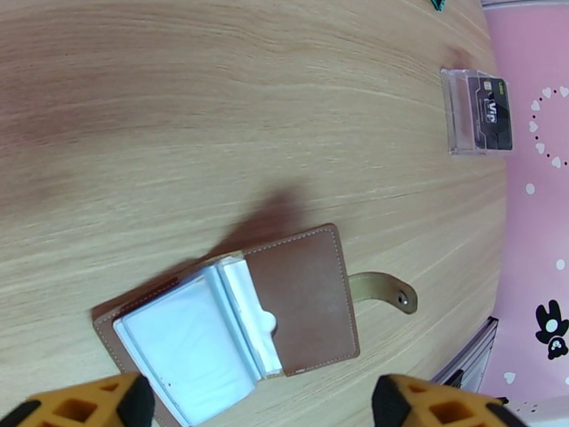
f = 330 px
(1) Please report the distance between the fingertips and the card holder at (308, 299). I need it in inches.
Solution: 4.7 inches.
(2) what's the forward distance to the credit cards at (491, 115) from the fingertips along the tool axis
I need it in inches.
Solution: 11.0 inches.
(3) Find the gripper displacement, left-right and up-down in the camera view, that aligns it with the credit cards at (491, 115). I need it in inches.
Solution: Right by 11.3 inches, up by 2.7 inches.
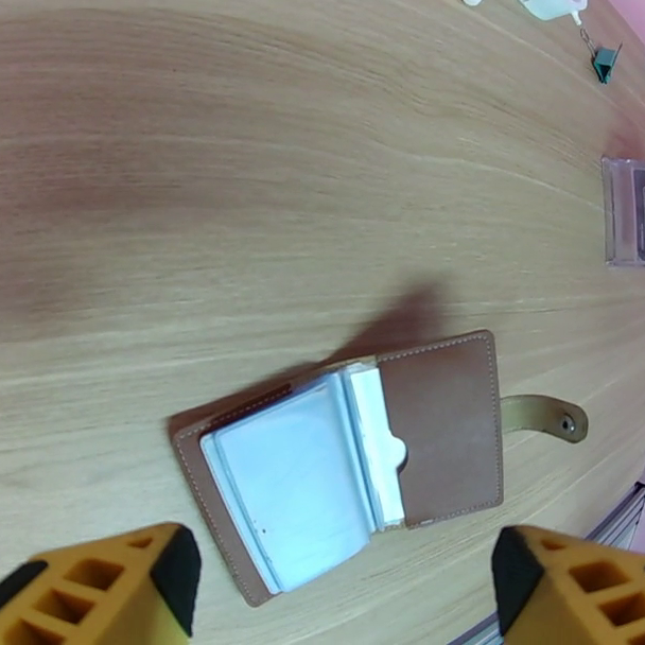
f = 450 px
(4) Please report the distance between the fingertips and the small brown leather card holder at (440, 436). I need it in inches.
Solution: 5.2 inches.
